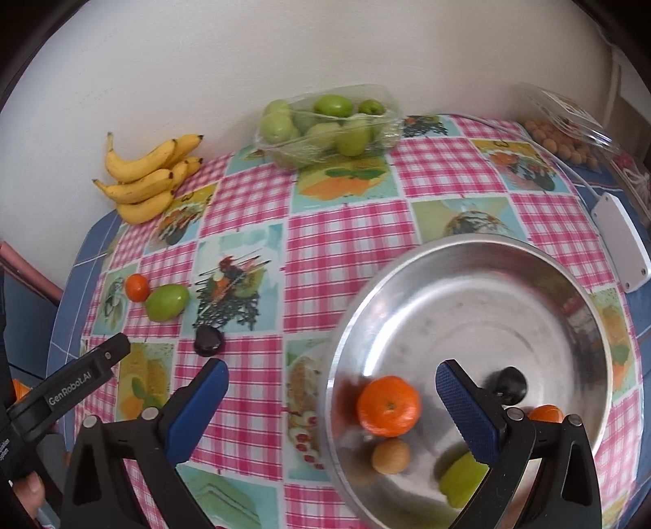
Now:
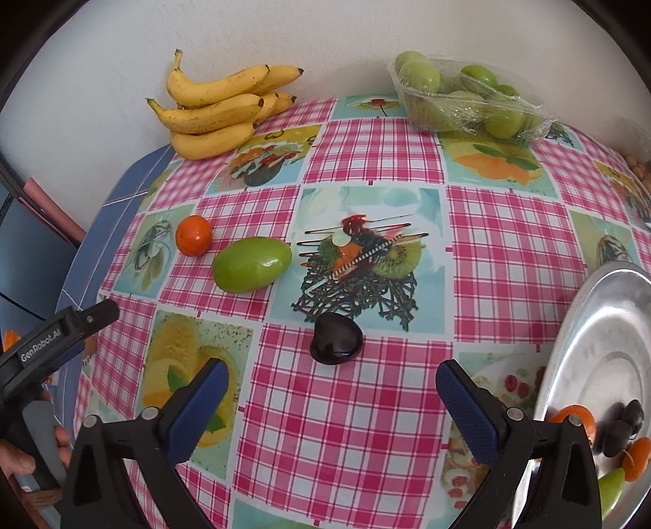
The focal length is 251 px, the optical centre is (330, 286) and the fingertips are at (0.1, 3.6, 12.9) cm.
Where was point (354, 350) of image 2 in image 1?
[219, 347]
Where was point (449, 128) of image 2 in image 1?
[303, 164]
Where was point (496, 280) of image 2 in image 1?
[319, 284]
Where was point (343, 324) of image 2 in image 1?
[211, 331]
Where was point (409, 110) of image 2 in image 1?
[271, 158]
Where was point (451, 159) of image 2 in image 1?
[298, 193]
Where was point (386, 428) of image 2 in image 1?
[245, 397]
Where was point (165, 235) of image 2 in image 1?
[122, 289]
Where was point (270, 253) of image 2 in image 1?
[173, 294]
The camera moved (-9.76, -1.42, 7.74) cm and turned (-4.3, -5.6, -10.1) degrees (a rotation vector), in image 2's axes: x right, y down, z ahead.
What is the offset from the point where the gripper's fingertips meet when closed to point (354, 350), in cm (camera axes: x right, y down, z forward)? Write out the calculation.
Same point in image 1: (219, 347)
Lens distortion: too large to triangulate
Depth by eye ≈ 13.0 cm
Right of the camera = (x - centre x) × depth / focal length = (354 - 330) × 13.0 / 251 = 1.2 cm
Down from the camera = (y - centre y) × depth / focal length = (350 - 286) × 13.0 / 251 = 3.3 cm
Offset = (right, down, depth) - fingertips = (1.2, 3.3, 13.0) - (0.1, 3.6, 12.9) = (1.1, -0.3, 0.1) cm
Is that point where the fingertips would close? yes
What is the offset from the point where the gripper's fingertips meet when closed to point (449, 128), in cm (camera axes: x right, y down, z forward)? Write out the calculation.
Same point in image 1: (303, 164)
Lens distortion: too large to triangulate
Depth by eye ≈ 19.4 cm
Right of the camera ≈ 12.0 cm
Down from the camera ≈ -15.9 cm
Offset = (right, down, depth) - fingertips = (12.0, -15.9, 19.4) - (0.1, 3.6, 12.9) = (11.9, -19.5, 6.5) cm
Is that point where the fingertips would close? no
